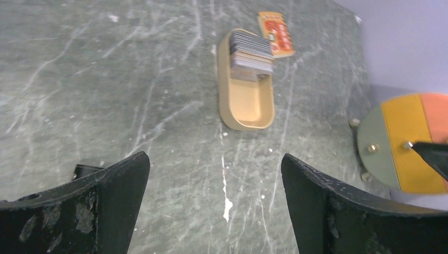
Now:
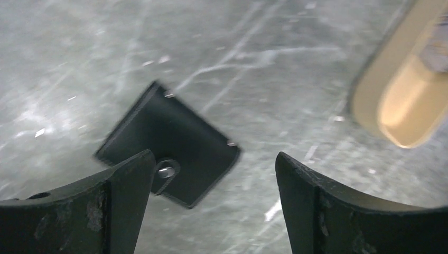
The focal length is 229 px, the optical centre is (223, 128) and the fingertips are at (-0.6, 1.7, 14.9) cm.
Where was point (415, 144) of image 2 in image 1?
[273, 120]
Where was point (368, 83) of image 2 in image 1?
[223, 108]
